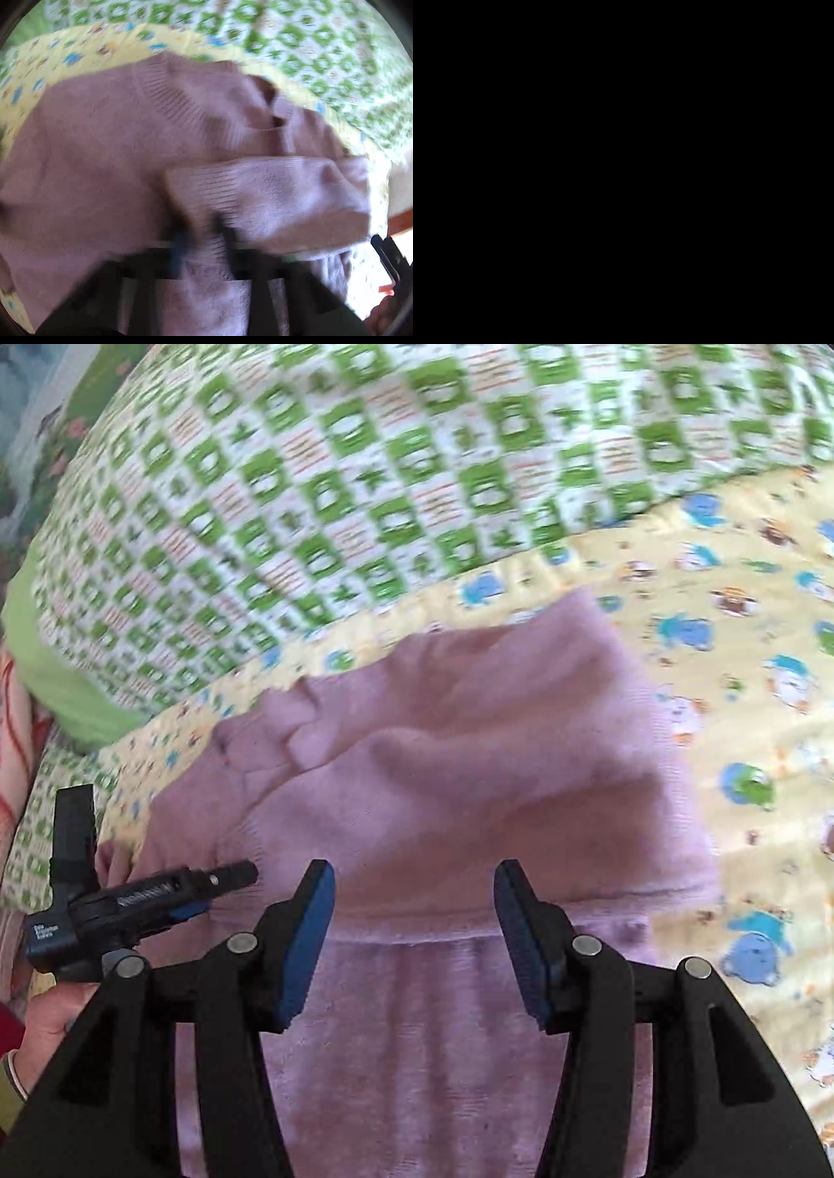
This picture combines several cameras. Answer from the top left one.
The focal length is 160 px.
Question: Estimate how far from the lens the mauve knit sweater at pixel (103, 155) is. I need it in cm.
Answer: 10.9cm or so.

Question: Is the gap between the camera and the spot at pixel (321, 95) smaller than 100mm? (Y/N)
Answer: N

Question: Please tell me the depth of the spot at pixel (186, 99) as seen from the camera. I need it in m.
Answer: It's roughly 0.131m from the lens.

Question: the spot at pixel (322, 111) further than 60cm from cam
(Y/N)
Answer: N

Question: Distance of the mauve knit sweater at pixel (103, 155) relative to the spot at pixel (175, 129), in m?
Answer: Approximately 0.064m.

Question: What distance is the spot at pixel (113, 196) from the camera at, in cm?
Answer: The spot at pixel (113, 196) sits about 10.8cm away.

